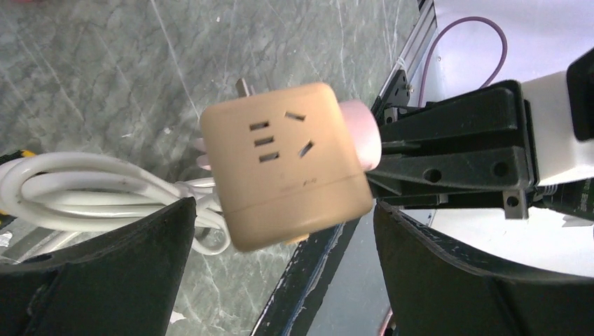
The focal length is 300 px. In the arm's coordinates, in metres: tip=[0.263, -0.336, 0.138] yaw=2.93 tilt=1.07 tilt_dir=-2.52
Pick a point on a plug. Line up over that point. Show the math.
Plug: at (289, 176)
Going straight down, the gripper lands at: (161, 172)
Error right in the image ≈ -0.024 m, ignoring height (the point only appears right of the landing spot because of the viewpoint)
Error up in the image ≈ 0.020 m
Image right, in the arm's axes = (cos(yaw), sin(yaw)) = (cos(2.93), sin(2.93)) = (-0.978, 0.210)
Image up, in the arm's axes = (-sin(yaw), cos(yaw)) = (-0.210, -0.978)
Move = error right × image right + error up × image up = -0.024 × (-0.978, 0.210) + 0.020 × (-0.210, -0.978) = (0.019, -0.025) m
Target = tip + move = (0.263, -0.336) + (0.019, -0.025) = (0.282, -0.361) m
Length of the move = √(0.019² + (-0.025)²) = 0.031 m
Lined up to begin with (within 0.02 m)? 0.031 ≥ 0.02, so no
